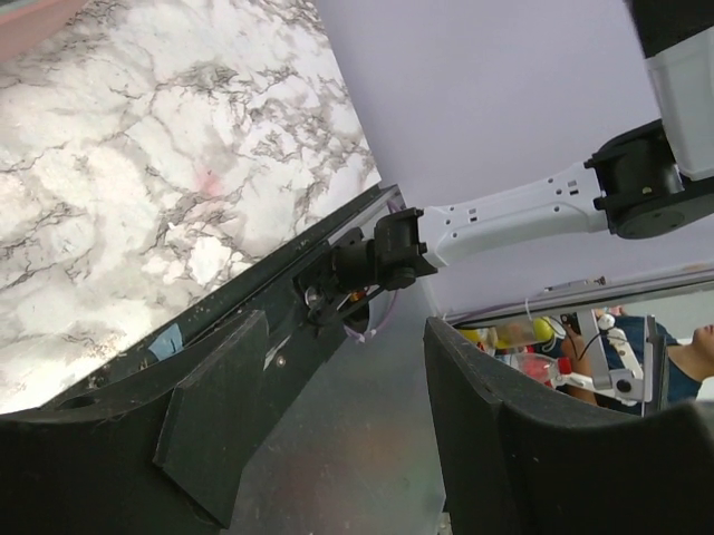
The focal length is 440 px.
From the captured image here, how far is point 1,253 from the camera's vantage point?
27.8 cm

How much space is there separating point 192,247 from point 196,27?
25.8 centimetres

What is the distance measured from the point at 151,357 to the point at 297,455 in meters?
0.198

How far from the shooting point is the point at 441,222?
498 millimetres

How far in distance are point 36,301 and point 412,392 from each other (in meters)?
0.572

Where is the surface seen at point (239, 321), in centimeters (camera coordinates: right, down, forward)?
(-3.6, 1.5, 13.0)

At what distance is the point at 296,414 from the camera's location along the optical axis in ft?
1.580

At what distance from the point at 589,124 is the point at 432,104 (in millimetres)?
257

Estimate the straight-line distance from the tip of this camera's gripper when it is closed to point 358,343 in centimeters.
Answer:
48.3

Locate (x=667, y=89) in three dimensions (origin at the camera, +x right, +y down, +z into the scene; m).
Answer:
(0.204, -0.121, 0.286)

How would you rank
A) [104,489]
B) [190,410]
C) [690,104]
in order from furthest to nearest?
[690,104] > [190,410] > [104,489]

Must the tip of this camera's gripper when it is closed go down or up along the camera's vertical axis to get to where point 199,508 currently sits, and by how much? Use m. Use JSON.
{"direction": "down", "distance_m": 0.029}

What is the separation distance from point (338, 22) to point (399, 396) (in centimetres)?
64.6

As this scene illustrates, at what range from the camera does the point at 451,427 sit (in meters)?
0.103

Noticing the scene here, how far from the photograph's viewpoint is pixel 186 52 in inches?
17.97

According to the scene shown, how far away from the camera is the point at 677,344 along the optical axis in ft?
4.307

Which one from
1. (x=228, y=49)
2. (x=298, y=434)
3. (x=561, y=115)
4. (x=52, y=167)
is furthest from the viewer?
(x=561, y=115)

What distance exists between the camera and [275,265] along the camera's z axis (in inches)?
20.08

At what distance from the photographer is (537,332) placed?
1056 mm

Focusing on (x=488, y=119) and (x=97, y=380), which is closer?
(x=97, y=380)

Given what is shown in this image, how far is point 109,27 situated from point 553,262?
737mm

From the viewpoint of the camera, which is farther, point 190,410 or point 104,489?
point 190,410

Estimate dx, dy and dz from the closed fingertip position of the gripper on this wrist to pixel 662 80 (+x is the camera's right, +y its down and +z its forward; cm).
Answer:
(20.2, -14.3, 13.0)

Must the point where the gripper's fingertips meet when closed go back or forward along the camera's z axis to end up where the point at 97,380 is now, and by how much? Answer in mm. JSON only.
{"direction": "forward", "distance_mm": 166}

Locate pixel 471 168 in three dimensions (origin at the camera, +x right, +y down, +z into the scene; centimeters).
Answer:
(20.1, -18.8, 78.6)

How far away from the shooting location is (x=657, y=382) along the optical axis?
1.993ft

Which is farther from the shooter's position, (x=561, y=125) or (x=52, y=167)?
(x=561, y=125)
